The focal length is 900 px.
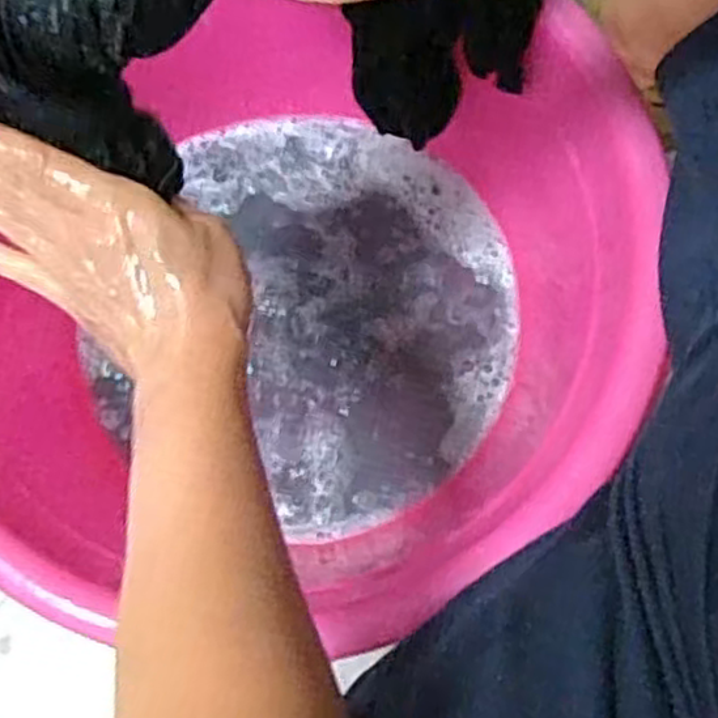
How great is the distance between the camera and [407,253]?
715 millimetres

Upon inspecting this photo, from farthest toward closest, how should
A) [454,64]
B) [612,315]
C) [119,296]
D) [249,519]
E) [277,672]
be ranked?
[454,64] > [612,315] > [119,296] > [249,519] > [277,672]

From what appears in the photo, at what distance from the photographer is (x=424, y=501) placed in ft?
2.196

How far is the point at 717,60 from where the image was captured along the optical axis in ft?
1.427

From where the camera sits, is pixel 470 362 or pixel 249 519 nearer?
pixel 249 519

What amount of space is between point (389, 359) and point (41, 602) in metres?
0.312

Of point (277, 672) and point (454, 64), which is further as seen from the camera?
point (454, 64)

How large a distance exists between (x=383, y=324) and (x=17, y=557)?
1.055 feet

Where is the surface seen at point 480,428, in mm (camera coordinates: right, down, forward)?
(93, 53, 680)

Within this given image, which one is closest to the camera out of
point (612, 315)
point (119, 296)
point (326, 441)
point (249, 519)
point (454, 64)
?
point (249, 519)

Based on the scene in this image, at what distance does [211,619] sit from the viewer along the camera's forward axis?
0.934 feet

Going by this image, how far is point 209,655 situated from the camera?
0.277 metres

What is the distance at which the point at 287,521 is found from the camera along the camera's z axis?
66.7 centimetres

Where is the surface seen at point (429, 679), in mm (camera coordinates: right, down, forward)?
(30, 134, 378)

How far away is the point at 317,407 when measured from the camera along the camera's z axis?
2.249 feet

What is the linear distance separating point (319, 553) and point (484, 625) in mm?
286

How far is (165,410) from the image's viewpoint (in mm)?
344

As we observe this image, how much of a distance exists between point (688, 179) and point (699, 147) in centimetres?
1.7

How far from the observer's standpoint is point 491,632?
38.8 cm

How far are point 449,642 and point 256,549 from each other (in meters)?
0.129

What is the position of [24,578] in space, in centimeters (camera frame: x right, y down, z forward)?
(-17.6, 11.6, 48.5)

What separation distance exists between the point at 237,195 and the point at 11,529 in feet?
1.102

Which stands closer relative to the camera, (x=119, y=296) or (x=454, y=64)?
(x=119, y=296)
